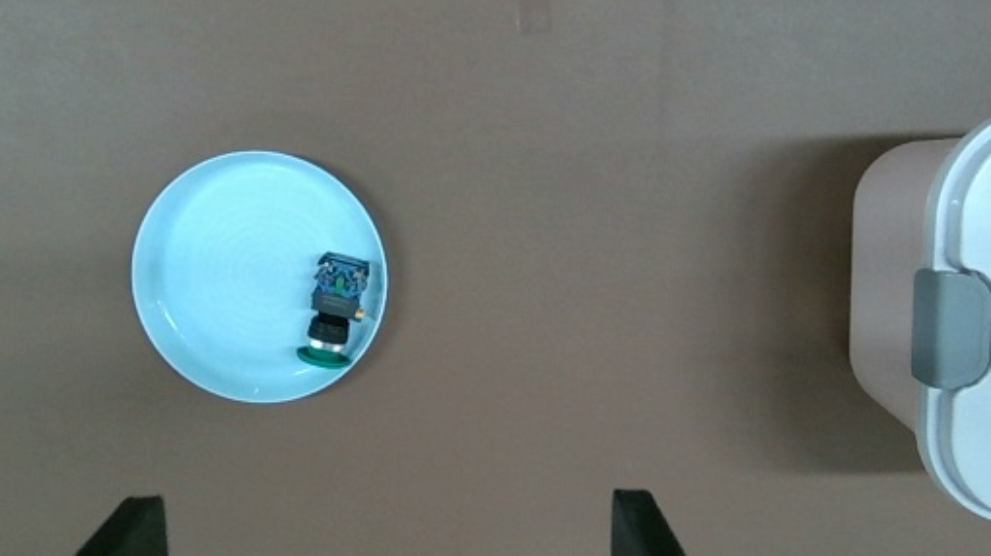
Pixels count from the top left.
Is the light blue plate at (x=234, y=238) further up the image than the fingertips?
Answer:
Yes.
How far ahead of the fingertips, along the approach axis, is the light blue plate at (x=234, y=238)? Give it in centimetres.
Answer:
Looks like 39.3 centimetres.
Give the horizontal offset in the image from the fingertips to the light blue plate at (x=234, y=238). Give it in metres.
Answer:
Looks like 0.143 metres left.
